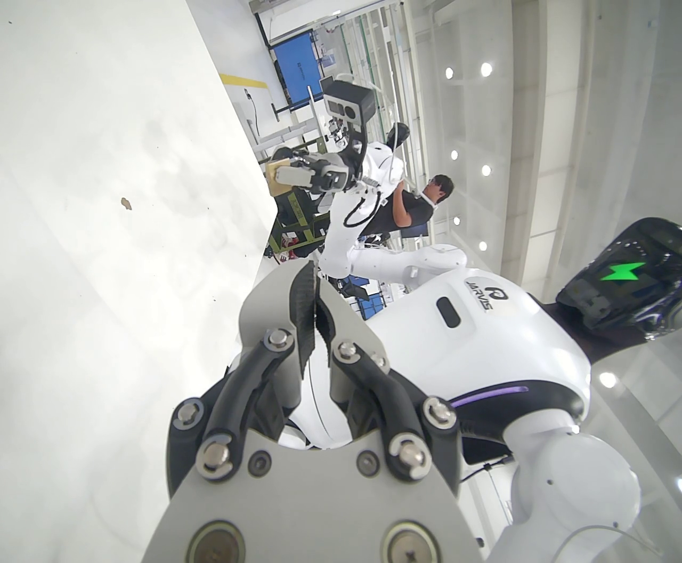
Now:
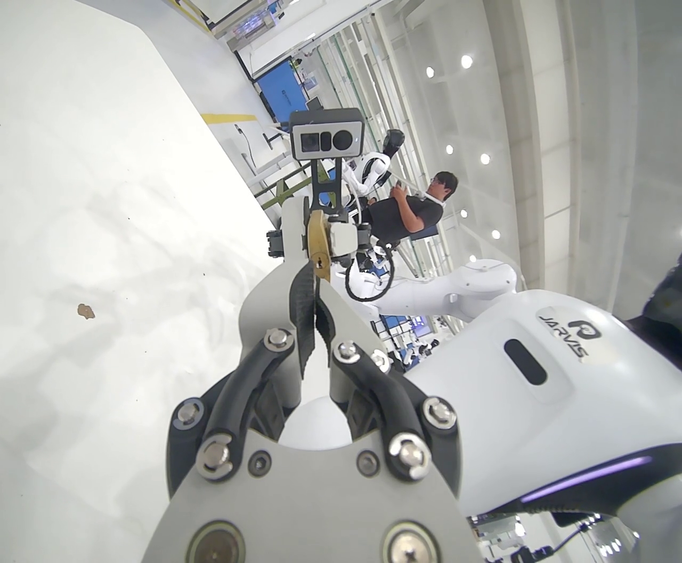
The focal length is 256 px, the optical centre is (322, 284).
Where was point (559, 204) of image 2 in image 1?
[546, 227]
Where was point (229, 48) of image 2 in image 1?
[251, 9]
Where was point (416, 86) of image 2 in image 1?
[433, 84]
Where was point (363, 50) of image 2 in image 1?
[387, 37]
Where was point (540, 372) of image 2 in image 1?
[456, 319]
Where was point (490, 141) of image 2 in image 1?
[494, 153]
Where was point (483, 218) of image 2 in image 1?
[474, 228]
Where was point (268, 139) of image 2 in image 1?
[276, 111]
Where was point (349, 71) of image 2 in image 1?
[369, 55]
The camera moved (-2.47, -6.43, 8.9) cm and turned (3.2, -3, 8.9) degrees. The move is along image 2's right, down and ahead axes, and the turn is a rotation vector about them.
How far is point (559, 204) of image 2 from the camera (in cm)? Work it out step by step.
Match in image 1: (546, 227)
Lens distortion: too large to triangulate
Estimated depth ≈ 359.3 cm
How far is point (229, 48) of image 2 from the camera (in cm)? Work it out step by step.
Match in image 1: (251, 9)
Lens distortion: too large to triangulate
Estimated depth ≈ 448.5 cm
